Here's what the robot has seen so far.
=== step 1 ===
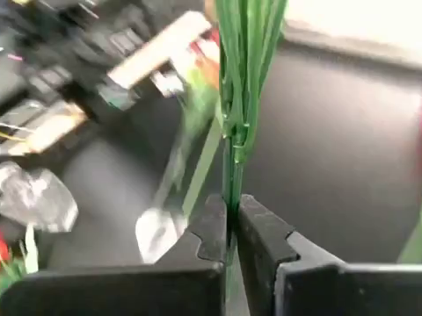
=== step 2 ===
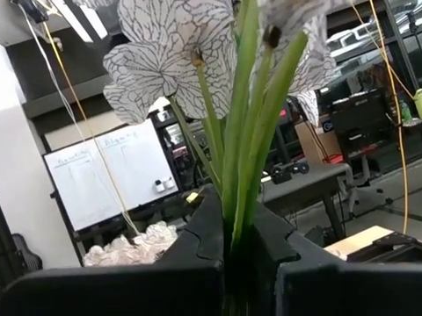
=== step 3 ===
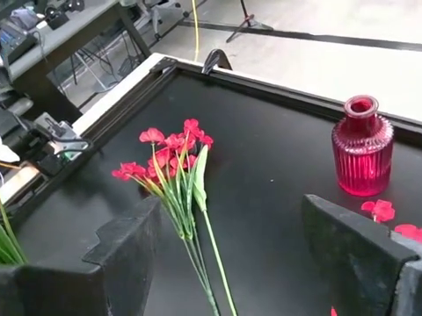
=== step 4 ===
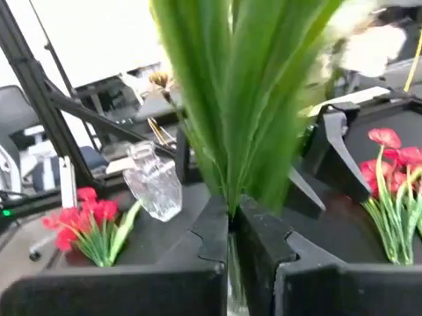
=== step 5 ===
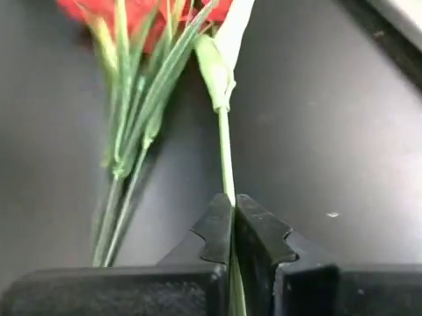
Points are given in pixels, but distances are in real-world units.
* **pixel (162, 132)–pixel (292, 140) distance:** 3.6 in.
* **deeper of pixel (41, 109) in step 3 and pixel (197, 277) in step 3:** Pixel (41, 109) in step 3.
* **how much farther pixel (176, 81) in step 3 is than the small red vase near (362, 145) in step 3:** 15.8 in.
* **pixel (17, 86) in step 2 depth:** 123.7 in.
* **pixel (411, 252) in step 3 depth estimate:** 2.5 in.
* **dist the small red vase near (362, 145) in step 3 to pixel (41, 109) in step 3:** 35.0 in.
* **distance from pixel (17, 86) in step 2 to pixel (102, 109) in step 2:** 37.1 in.
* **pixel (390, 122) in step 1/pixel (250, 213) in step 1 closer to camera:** Pixel (250, 213) in step 1.
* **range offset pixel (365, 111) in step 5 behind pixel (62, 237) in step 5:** 2.8 in.
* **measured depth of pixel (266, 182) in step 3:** 16.2 in.
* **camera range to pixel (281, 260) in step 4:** 2.4 in.
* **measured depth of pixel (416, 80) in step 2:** 145.7 in.
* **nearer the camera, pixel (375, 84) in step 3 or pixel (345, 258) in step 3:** Pixel (345, 258) in step 3.
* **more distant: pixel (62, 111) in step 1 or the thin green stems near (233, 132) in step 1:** Pixel (62, 111) in step 1.
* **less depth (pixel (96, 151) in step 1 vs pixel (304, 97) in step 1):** Pixel (304, 97) in step 1.
